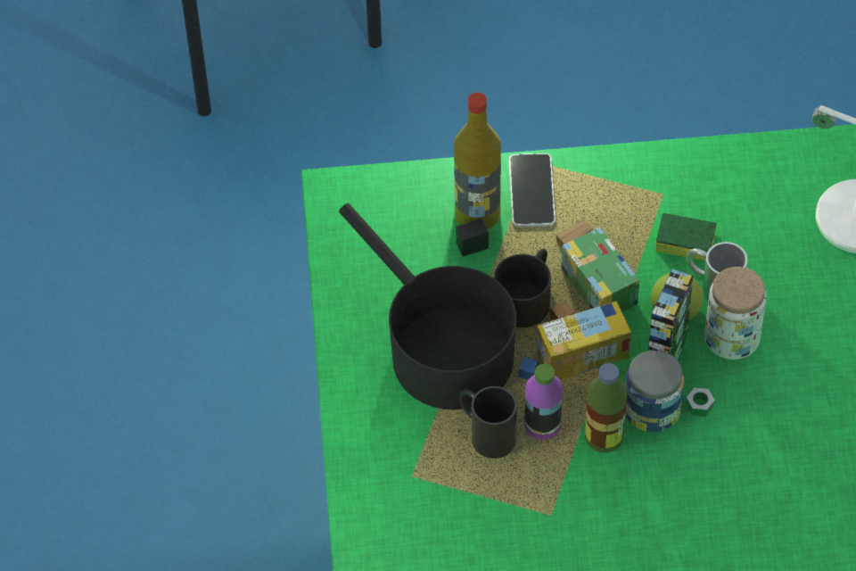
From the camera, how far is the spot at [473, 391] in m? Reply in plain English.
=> 4.16 meters or so.
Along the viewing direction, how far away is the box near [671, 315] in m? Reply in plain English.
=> That's 4.07 meters.
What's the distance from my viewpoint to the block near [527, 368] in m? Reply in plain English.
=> Somewhere near 4.21 meters.
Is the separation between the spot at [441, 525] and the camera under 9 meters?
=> Yes
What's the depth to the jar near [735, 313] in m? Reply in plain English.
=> Its depth is about 4.13 meters.
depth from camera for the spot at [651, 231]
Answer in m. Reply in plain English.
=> Estimated at 4.39 meters.
